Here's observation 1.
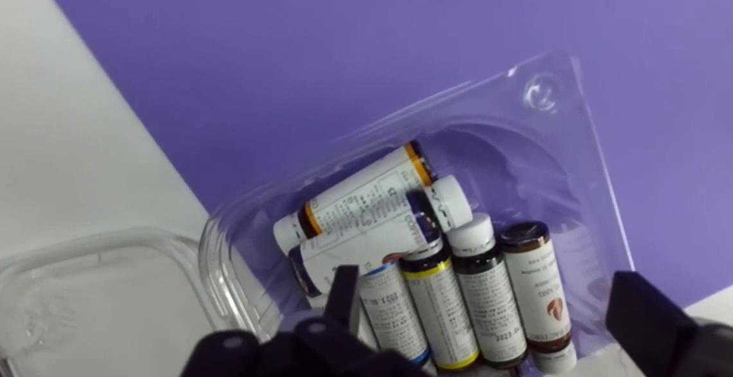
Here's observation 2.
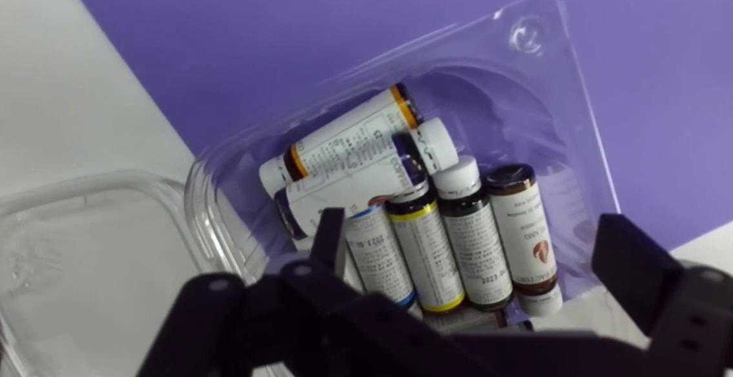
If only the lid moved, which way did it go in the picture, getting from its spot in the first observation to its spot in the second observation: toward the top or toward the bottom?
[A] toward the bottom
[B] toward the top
B

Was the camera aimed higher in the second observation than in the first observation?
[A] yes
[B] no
B

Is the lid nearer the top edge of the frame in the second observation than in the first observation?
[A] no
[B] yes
B

